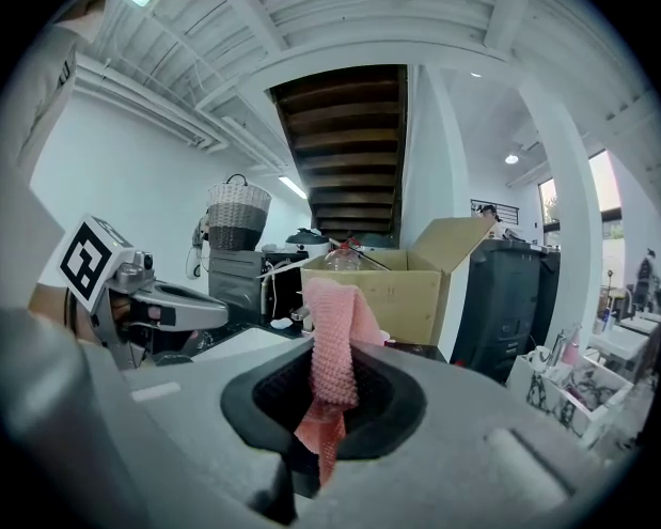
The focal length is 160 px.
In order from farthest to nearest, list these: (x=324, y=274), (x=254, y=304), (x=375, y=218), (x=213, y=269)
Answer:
(x=375, y=218) → (x=213, y=269) → (x=254, y=304) → (x=324, y=274)

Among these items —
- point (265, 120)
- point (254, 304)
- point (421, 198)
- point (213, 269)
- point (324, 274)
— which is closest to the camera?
point (324, 274)

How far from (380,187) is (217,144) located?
90.51 inches

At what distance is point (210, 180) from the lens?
1.932 metres

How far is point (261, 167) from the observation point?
2.482 meters

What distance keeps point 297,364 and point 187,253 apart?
8.477 feet

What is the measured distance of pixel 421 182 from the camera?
1.251 meters

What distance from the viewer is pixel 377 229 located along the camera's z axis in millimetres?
2465

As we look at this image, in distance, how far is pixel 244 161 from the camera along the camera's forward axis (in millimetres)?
2393

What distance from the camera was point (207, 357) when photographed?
372 mm

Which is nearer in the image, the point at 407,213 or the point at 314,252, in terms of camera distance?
the point at 314,252

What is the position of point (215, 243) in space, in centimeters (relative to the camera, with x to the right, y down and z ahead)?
(-72.8, -13.1, 89.1)

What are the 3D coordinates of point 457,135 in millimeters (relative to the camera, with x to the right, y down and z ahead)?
(722, -730, 616)

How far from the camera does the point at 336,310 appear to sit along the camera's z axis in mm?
95

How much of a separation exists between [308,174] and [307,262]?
1.742m

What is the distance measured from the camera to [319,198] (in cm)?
227.1

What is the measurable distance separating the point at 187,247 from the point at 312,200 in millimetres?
1905

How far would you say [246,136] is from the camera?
1.585m

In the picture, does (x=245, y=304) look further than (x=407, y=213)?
No

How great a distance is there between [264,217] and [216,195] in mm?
342

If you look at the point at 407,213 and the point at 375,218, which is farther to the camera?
the point at 375,218

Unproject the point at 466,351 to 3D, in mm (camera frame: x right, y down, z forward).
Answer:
(795, 516, 721)

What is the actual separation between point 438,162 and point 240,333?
1.406 m
